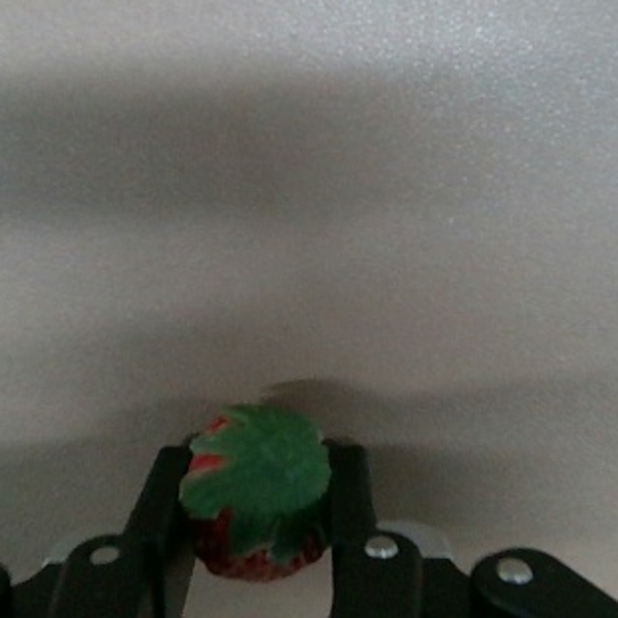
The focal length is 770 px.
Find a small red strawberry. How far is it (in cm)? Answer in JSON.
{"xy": [253, 489], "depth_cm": 13.4}
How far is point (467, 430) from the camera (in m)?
0.156
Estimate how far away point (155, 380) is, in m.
0.155
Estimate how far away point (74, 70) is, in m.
0.146
